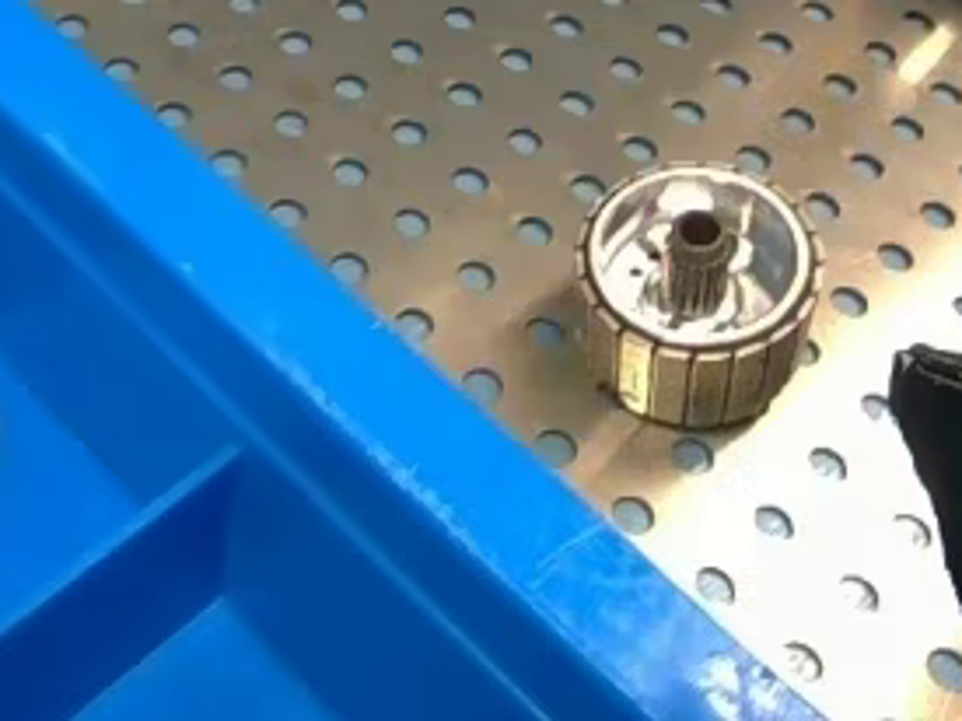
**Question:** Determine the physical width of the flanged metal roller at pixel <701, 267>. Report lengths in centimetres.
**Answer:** 3.4

